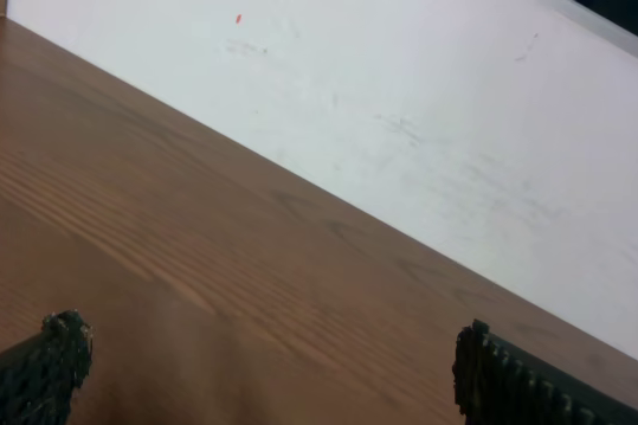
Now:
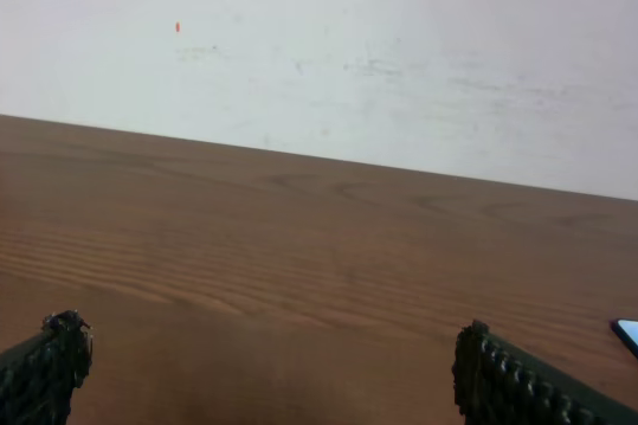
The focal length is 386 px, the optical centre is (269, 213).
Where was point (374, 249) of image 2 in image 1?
[351, 294]
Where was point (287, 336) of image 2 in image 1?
[252, 351]
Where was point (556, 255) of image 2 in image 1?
hidden
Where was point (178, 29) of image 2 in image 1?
[238, 20]
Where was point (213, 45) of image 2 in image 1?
[265, 49]
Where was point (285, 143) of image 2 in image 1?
[296, 164]
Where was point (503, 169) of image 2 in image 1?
[480, 261]
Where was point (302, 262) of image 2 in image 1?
[283, 283]
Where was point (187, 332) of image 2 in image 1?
[159, 314]
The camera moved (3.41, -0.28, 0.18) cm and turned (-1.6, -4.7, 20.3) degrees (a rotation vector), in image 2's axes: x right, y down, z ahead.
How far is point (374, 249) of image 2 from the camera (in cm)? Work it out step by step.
Same point in image 1: (351, 294)
Lens distortion: small
Corrected for the turn = (351, 294) rotated by (1.6, 4.7, -20.3) degrees = (405, 245)
Shift in x = 405 - 374 = 31 px
Pixels from centre = 405 - 269 = 136 px
Depth = (focal length · move right - pixels from centre · move ahead) / shift = (386 · 3.41 - 136 · 0.18) / 31 = (1316.26 - 24.48) / 31 = 1291.78 / 31 = 41.7 cm
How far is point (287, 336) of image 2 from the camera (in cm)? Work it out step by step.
Same point in image 1: (252, 351)
Lens distortion: small
Corrected for the turn = (252, 351) rotated by (1.6, 4.7, -20.3) degrees = (330, 332)
Shift in x = 330 - 287 = 43 px
Pixels from centre = 330 - 269 = 61 px
Depth = (focal length · move right - pixels from centre · move ahead) / shift = (386 · 3.41 - 61 · 0.18) / 43 = (1316.26 - 10.98) / 43 = 1305.28 / 43 = 30.4 cm
